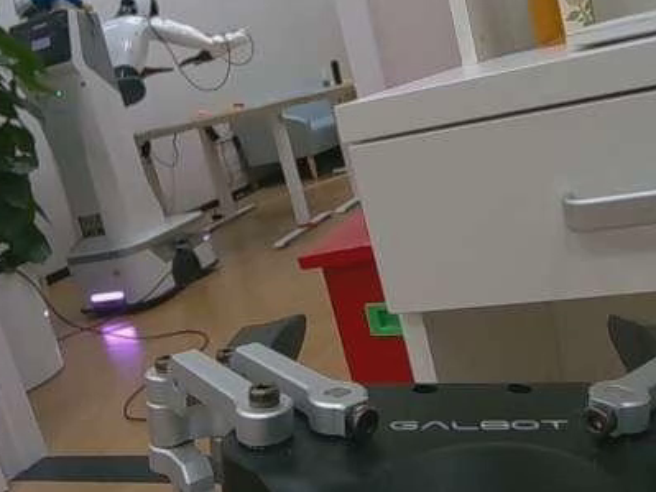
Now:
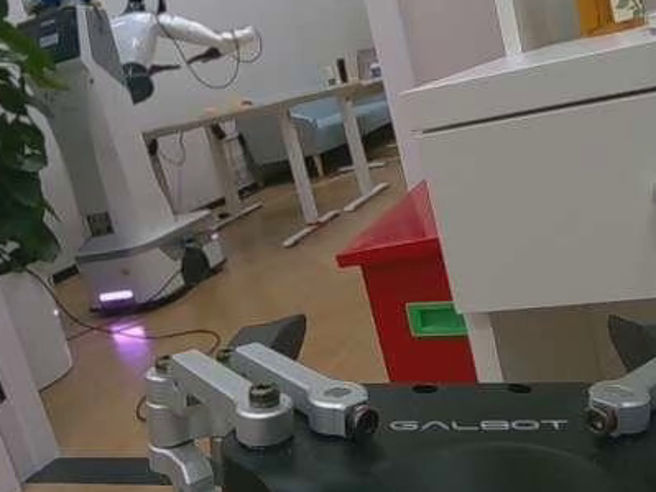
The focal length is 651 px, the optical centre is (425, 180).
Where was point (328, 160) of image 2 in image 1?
[321, 161]
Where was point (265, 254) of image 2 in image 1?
[256, 255]
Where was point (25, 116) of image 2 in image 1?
[15, 118]
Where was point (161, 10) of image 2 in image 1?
[154, 13]
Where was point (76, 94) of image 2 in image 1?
[67, 97]
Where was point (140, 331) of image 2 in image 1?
[131, 332]
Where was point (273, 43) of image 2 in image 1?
[264, 46]
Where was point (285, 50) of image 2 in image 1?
[279, 52]
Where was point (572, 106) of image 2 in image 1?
[490, 119]
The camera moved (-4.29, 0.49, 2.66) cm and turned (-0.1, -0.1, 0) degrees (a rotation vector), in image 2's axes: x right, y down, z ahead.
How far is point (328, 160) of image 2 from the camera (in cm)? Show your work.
In image 1: (321, 161)
Lens distortion: small
With the camera's turn undone = (321, 161) rotated by (0.1, 0.1, 0) degrees = (322, 160)
Disparity in x = 322 - 328 = -6 px, too small to triangulate
Depth by eye ≈ 524.0 cm
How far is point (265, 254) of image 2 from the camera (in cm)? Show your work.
In image 1: (256, 255)
Lens distortion: small
With the camera's turn undone = (256, 255) rotated by (0.1, 0.1, 0) degrees = (257, 254)
Disparity in x = 257 - 265 = -8 px, too small to triangulate
Depth by eye ≈ 307.0 cm
